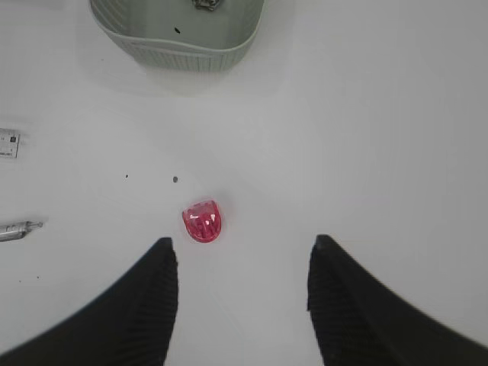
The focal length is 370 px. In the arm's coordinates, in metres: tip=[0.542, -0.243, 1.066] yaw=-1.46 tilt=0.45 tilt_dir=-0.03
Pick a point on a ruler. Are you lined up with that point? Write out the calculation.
Ruler: at (9, 137)
Spot straight below the gripper: (218, 197)
Offset right in the image ≈ -0.211 m
Offset up in the image ≈ 0.064 m
Image right, in the arm's axes = (cos(yaw), sin(yaw)) = (cos(-1.46), sin(-1.46)) = (0.111, -0.994)
Image up, in the arm's axes = (-sin(yaw), cos(yaw)) = (0.994, 0.111)
Move = offset right × image right + offset up × image up = -0.211 × (0.111, -0.994) + 0.064 × (0.994, 0.111) = (0.040, 0.217) m
New position = tip + move = (0.542, -0.243) + (0.040, 0.217) = (0.582, -0.026) m
Length of the move = √(0.040² + 0.217²) = 0.221 m
Lined up (within 0.02 m)? 0.221 ≥ 0.02, so no
